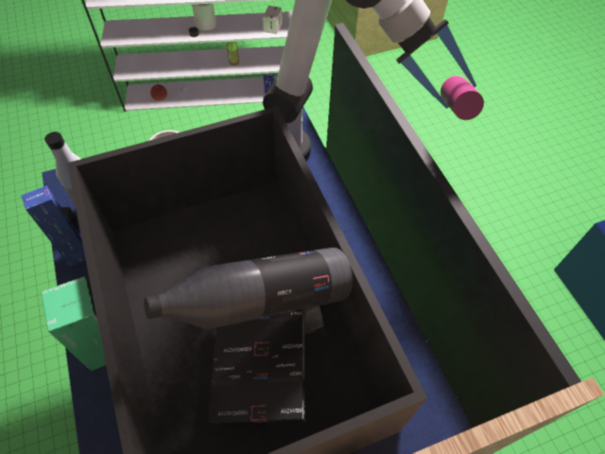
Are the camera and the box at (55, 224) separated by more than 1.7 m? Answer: no
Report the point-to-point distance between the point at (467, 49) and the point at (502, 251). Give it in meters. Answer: The direct distance between the point at (467, 49) and the point at (502, 251) works out to 1.195 m.
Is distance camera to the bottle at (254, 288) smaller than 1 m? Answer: yes
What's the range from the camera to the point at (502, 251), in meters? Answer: The distance between the lens and the point at (502, 251) is 1.994 m.
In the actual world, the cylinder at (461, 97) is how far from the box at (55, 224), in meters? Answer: Measured point to point, the cylinder at (461, 97) and the box at (55, 224) are 0.755 m apart.
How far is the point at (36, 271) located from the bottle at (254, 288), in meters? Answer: The point at (36, 271) and the bottle at (254, 288) are 1.517 m apart.
